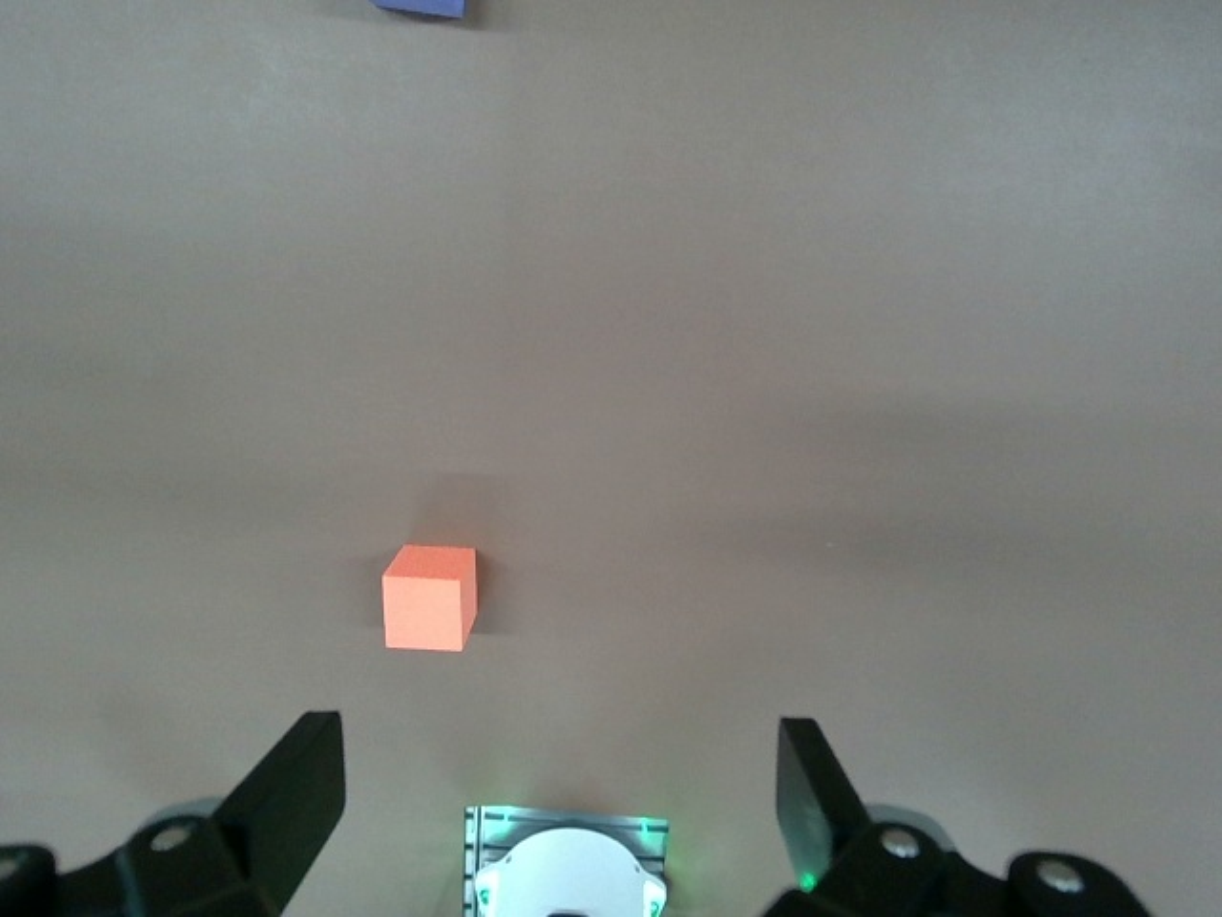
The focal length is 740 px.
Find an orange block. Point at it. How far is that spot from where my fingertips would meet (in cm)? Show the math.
Where the fingertips would meet: at (567, 730), depth ≈ 16.4 cm
Orange block: at (428, 598), depth ≈ 56.9 cm
Forward = object depth - fingertip depth = 56.9 - 16.4 = 40.5 cm
Right of the fingertips ≈ -13.3 cm
Down from the fingertips ≈ 4.6 cm
Total distance = √(forward² + right² + down²) = √(40.5² + (-13.3)² + 4.6²) = 42.9 cm
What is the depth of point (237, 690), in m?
0.664
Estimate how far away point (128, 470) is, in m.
0.598
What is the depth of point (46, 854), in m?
0.121
